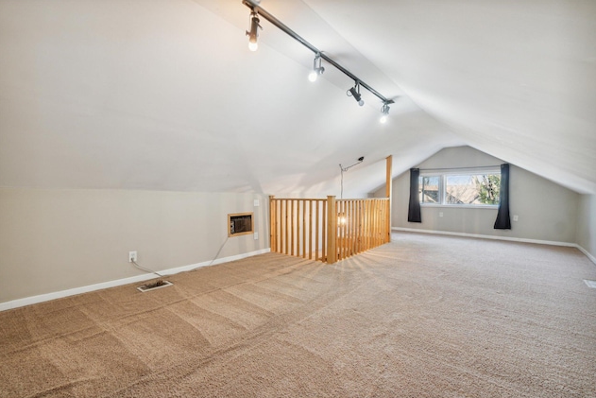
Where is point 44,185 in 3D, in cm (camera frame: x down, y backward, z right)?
(-13, -247, -243)

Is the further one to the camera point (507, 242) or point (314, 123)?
point (507, 242)

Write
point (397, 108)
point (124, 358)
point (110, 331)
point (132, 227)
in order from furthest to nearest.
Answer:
point (397, 108)
point (132, 227)
point (110, 331)
point (124, 358)

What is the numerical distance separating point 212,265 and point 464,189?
6.31 m

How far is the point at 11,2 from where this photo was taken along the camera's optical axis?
1.32 meters

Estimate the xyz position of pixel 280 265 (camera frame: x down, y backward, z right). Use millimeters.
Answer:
(962, -3707, -261)

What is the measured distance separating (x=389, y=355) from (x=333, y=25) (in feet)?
7.23

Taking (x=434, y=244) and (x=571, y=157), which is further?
(x=434, y=244)

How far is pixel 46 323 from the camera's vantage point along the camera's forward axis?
206cm

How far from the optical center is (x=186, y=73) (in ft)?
6.64

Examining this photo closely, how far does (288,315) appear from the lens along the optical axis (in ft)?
7.17

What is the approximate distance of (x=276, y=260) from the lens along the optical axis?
3965mm

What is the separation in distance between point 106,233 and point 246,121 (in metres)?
1.99

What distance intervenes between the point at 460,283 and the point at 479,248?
2514mm

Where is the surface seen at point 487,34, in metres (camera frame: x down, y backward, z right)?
(-0.67, -1.04, 0.78)

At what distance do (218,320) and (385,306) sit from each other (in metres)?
1.49

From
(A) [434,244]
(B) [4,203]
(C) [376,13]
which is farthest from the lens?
(A) [434,244]

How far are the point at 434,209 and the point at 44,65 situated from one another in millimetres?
7479

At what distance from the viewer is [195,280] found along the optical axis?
3095 millimetres

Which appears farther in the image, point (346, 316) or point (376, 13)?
point (346, 316)

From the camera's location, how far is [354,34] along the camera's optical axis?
1.71 m

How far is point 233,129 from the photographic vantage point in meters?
2.76

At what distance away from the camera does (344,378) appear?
1.45 meters
